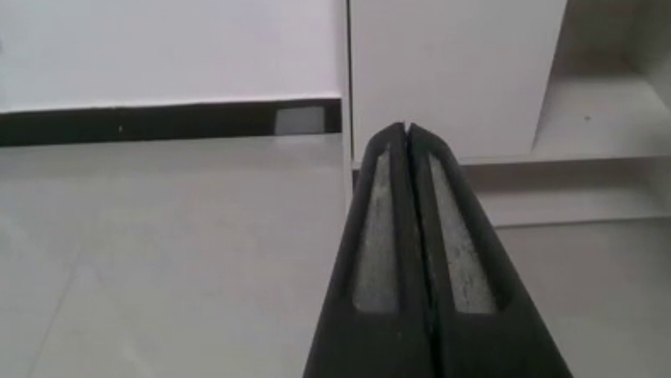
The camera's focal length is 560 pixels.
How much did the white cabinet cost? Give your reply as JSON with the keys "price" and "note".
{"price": null, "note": "The photo can't show what the cabinet cost."}
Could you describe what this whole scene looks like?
A dark gripper with grey inset pads points forward over a pale, shiny floor. Ahead is a white wall with a black baseboard, and to the right stands a white cabinet with an open compartment.
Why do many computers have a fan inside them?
A fan moves air through the computer to carry heat away from its parts.
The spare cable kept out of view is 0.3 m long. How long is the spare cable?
It is 0.3 m long.
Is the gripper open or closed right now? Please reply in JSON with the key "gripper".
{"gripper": "closed"}
Compute the depth of the point at (530, 57) in camera coordinates. Report lengths in metres. Leave out the unit.
0.676
Need to know the nearer one: the grey floor located at (72, 297) or the point at (309, 184).
grey floor located at (72, 297)
Estimate how far from the lens the point at (12, 57) is. Report lengths in metres. Leave out the unit.
0.937
